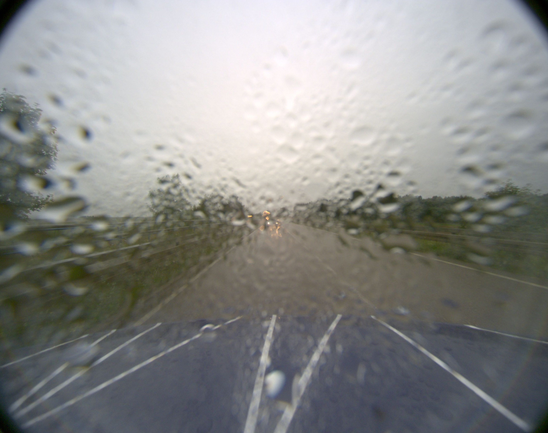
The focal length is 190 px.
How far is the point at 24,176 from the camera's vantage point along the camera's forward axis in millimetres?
7215

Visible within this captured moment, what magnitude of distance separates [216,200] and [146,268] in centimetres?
2734

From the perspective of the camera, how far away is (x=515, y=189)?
961 cm

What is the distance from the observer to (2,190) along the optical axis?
689cm

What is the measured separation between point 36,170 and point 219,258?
25.1ft

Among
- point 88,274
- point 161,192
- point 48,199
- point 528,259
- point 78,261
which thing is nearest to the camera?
point 88,274

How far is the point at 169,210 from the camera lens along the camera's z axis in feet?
60.8

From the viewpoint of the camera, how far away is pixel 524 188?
9384 mm

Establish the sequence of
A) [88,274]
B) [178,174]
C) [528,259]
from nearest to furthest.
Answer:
[88,274], [528,259], [178,174]

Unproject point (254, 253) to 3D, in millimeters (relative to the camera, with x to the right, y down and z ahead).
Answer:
(-950, 1601, 8849)

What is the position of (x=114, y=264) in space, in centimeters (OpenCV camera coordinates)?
(-330, 94, 396)

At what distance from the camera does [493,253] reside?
215 inches

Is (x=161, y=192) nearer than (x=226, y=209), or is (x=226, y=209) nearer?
(x=161, y=192)

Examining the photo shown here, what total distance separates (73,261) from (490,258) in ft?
44.2

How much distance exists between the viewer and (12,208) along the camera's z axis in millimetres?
7506

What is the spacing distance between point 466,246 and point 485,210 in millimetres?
6624

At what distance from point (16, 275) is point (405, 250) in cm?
1327

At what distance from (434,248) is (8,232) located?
1587 centimetres

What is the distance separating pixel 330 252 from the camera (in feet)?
28.2

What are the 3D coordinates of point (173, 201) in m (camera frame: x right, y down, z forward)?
(-9.60, -1.62, 18.11)

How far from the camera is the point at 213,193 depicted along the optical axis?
3038 centimetres

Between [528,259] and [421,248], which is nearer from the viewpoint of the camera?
[528,259]

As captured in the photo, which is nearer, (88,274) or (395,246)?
(88,274)
